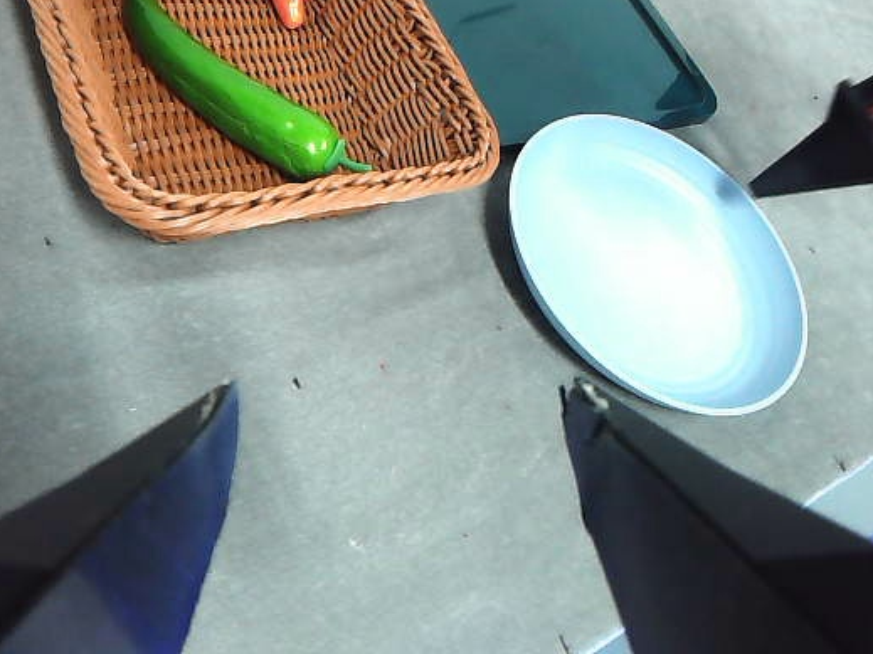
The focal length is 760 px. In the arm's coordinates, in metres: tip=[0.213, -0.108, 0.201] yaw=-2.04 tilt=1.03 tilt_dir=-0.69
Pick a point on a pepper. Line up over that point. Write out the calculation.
Pepper: pixel (227, 96)
Going straight down, the gripper lands at: (222, 621)
Error right in the picture ≈ -0.036 m
Error up in the picture ≈ 0.216 m
Picture right, in the arm's axes = (cos(yaw), sin(yaw)) = (cos(-2.04), sin(-2.04)) = (-0.452, -0.892)
Picture up, in the arm's axes = (-sin(yaw), cos(yaw)) = (0.892, -0.452)
Move = error right × picture right + error up × picture up = -0.036 × (-0.452, -0.892) + 0.216 × (0.892, -0.452) = (0.209, -0.066) m
Goal = tip + move = (0.213, -0.108) + (0.209, -0.066) = (0.422, -0.174) m
Length of the move = √(0.209² + (-0.066)²) = 0.219 m
Lined up to begin with (within 0.02 m)? 0.219 ≥ 0.02, so no
